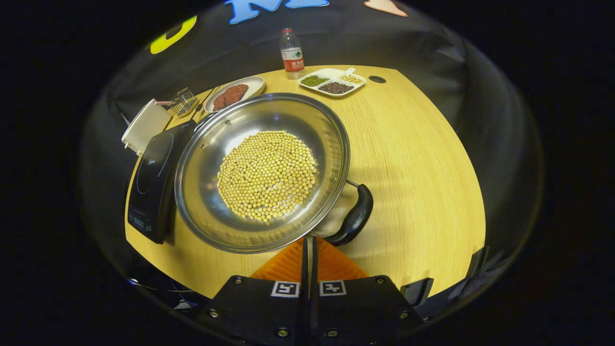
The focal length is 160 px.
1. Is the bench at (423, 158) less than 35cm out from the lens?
yes
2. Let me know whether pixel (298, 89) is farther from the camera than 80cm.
no
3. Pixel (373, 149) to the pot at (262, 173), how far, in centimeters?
Straight line: 19.1cm.
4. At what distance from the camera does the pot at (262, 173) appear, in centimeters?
22.6cm from the camera.
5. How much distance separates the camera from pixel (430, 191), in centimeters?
Somewhere near 19.6cm.
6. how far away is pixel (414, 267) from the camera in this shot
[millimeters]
About 145mm from the camera.
